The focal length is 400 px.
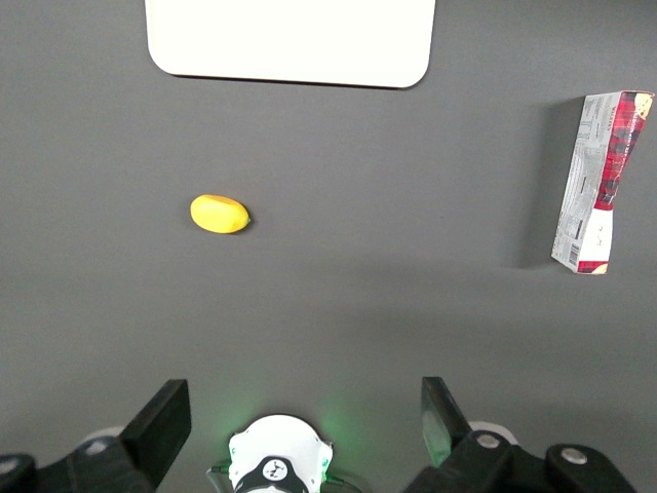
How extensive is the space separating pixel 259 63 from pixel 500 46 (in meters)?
0.329

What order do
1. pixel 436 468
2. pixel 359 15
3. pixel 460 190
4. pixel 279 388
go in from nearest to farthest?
pixel 436 468 < pixel 359 15 < pixel 460 190 < pixel 279 388

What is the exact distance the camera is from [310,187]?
23.48 inches

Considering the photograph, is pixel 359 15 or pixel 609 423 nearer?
pixel 359 15

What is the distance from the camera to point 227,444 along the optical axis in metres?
0.738

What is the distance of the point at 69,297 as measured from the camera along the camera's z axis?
65.6 cm

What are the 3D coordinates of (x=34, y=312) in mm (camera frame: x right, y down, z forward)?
(-500, 102, 666)

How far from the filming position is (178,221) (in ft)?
2.013

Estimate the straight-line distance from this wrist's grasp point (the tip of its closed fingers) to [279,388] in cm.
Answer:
57.4

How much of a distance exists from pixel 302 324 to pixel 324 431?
0.724ft

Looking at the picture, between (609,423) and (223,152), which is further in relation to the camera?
(609,423)

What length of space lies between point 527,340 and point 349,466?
39.8 cm

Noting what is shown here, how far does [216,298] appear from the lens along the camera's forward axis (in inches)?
25.63

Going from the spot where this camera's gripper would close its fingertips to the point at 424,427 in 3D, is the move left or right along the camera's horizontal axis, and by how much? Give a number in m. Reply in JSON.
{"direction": "right", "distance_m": 0.046}

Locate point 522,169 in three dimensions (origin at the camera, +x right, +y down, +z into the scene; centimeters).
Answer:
(27.9, -12.0, 58.1)

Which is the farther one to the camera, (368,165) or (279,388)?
(279,388)

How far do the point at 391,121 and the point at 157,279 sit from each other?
440 millimetres

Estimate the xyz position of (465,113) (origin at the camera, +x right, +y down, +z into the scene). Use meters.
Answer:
(0.190, -0.196, 0.561)

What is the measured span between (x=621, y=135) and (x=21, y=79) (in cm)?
80.6

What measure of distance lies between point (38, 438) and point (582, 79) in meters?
1.084

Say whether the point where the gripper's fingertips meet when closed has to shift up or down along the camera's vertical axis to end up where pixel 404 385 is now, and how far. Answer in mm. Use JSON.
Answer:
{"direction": "down", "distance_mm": 180}

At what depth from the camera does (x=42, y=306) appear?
662mm

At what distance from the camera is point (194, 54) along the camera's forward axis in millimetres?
542

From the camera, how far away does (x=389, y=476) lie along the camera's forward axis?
29.54 inches

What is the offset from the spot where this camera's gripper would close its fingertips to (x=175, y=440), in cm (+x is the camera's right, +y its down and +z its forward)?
(-4.2, 1.2, -2.7)

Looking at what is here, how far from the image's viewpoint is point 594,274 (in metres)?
0.625

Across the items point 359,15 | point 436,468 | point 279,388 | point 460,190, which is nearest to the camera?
point 436,468
